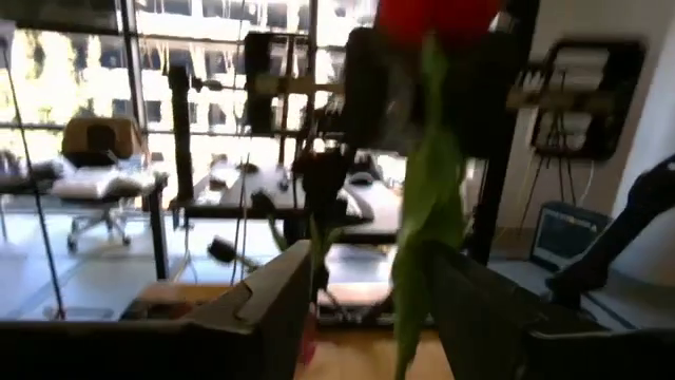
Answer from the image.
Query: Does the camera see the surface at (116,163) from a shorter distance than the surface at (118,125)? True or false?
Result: True
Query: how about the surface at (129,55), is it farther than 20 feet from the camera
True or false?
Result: False
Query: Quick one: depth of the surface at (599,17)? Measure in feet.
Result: ~9.1 feet
